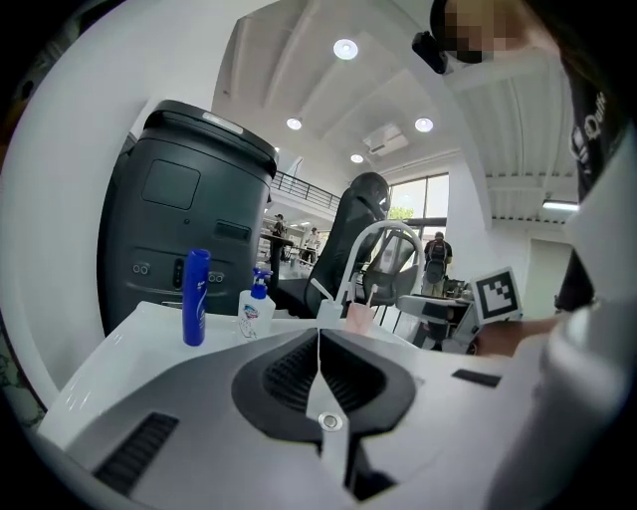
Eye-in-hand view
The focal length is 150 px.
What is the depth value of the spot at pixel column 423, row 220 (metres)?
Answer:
It's about 4.188 metres away.
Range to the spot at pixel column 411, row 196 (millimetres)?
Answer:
Roughly 4618 millimetres.
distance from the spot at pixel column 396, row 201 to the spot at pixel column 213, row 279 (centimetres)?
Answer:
Straight line: 606.6 centimetres.
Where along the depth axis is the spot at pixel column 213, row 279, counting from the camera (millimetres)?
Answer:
Close to 432 millimetres.
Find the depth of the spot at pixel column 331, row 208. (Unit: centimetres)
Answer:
About 604.2 centimetres from the camera.
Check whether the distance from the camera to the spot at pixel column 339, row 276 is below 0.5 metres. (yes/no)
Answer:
no
